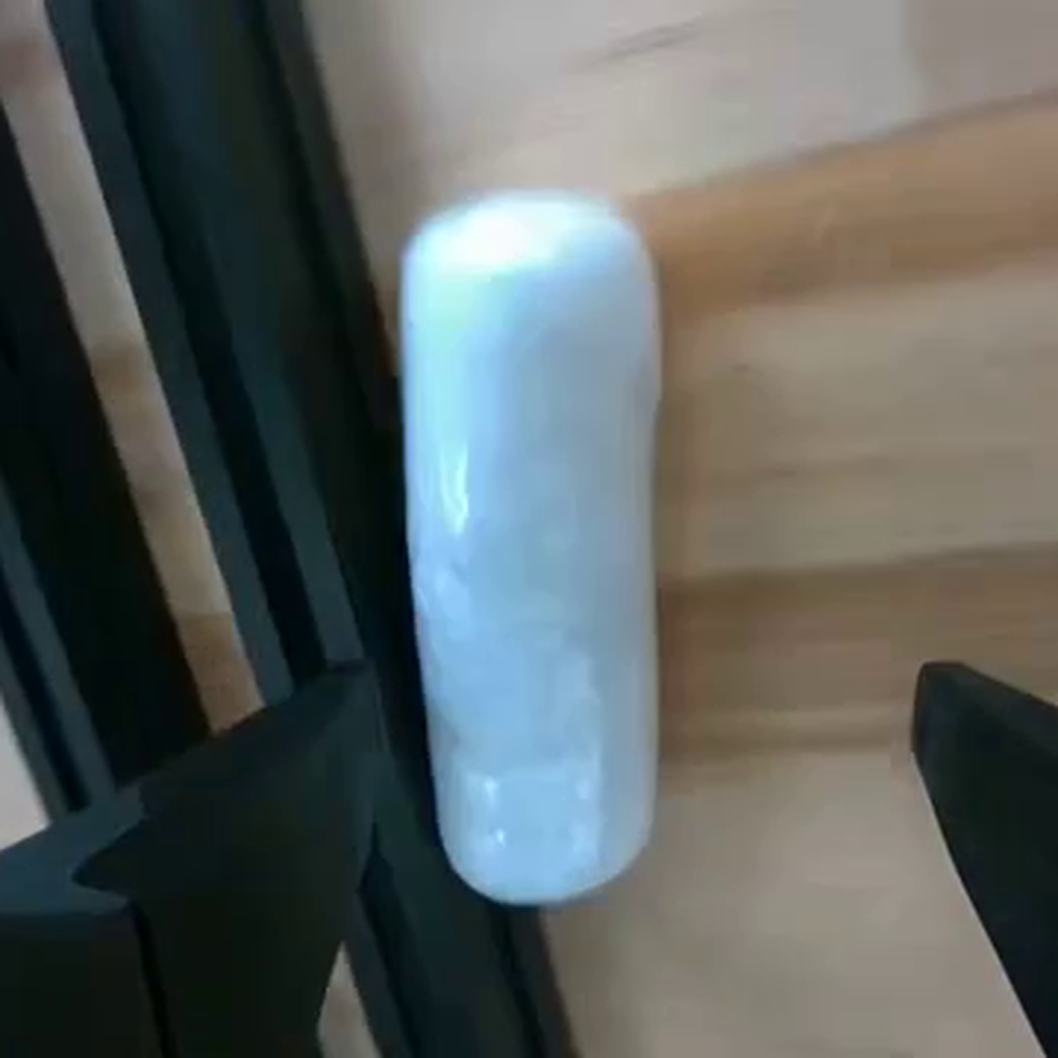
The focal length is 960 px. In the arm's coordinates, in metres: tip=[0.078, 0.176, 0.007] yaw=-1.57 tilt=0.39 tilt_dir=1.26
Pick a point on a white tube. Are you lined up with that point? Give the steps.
White tube: pixel (533, 545)
Spot straight below the gripper: (700, 650)
Gap right in the image ≈ -0.016 m
Gap up in the image ≈ 0.017 m
Image right, in the arm's axes = (cos(yaw), sin(yaw)) = (cos(-1.57), sin(-1.57)) = (0.001, -1.000)
Image up, in the arm's axes = (-sin(yaw), cos(yaw)) = (1.000, 0.001)
Move = gap right · image right + gap up · image up = -0.016 · (0.001, -1.000) + 0.017 · (1.000, 0.001) = (0.017, 0.016) m
Goal = tip + move = (0.078, 0.176) + (0.017, 0.016) = (0.095, 0.192) m
Distance to move = √(0.017² + 0.016²) = 0.023 m
Lined up (within 0.02 m)? 0.023 ≥ 0.02, so no
